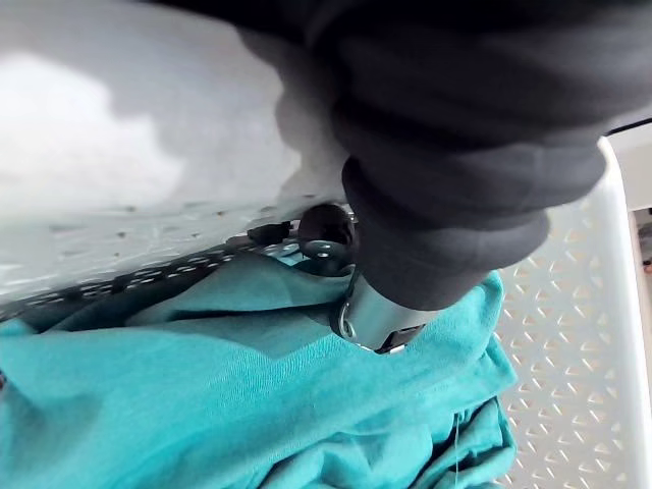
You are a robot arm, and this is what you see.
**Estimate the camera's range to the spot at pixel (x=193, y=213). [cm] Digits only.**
6.1

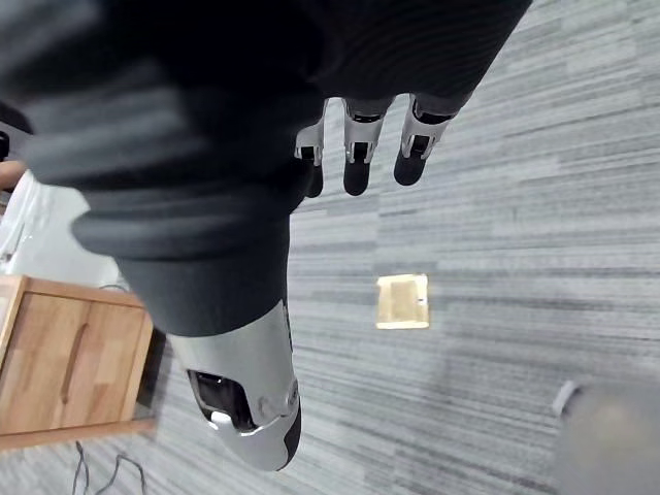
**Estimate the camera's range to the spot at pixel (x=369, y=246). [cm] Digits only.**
71.5

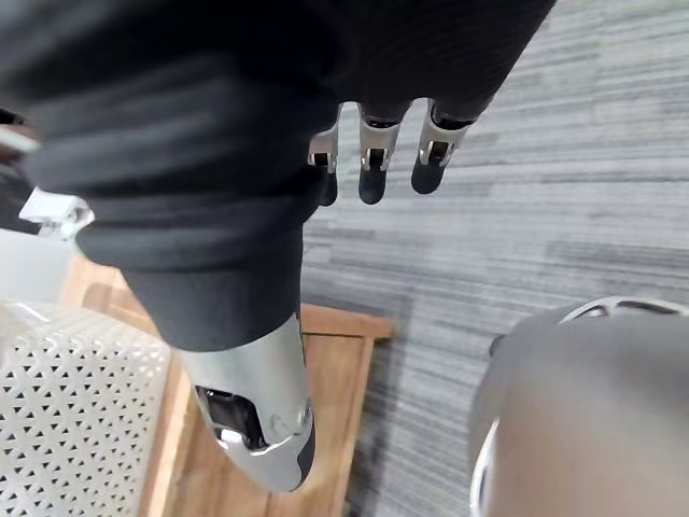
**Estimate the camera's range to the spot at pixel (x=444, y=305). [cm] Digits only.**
59.9

